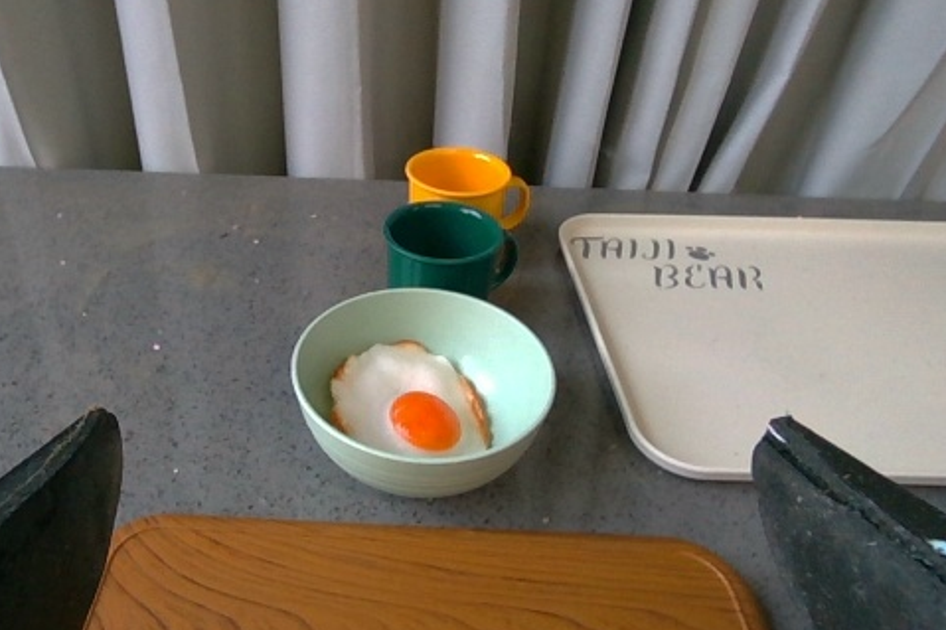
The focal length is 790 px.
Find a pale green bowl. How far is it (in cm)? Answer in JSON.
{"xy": [494, 350], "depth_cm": 43.4}
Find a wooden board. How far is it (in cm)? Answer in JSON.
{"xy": [232, 625], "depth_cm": 32.0}
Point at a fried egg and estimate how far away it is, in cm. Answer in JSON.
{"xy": [403, 399], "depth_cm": 41.2}
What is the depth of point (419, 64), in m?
0.67
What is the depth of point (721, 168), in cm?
68.3
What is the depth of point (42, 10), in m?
0.64
